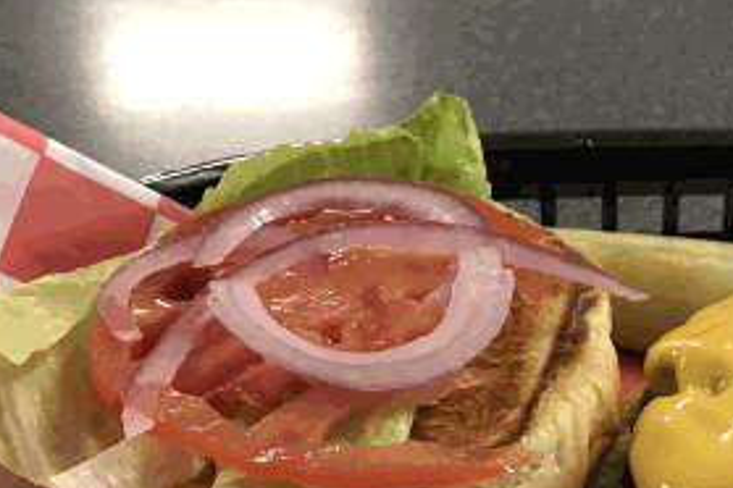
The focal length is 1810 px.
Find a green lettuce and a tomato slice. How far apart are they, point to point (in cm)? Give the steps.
Green lettuce: pixel (59, 321), depth ≈ 35.4 cm
Tomato slice: pixel (300, 402), depth ≈ 33.4 cm
Offset in the image plane ≈ 5.3 cm
Depth offset = 35.4 − 33.4 = 2.0 cm
Total distance = √(offset in the image plane² + depth offset²) = √(5.3² + 2.0²) = 5.7 cm
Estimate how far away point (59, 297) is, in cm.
36.1
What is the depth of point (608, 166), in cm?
45.0
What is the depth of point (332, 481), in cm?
32.5
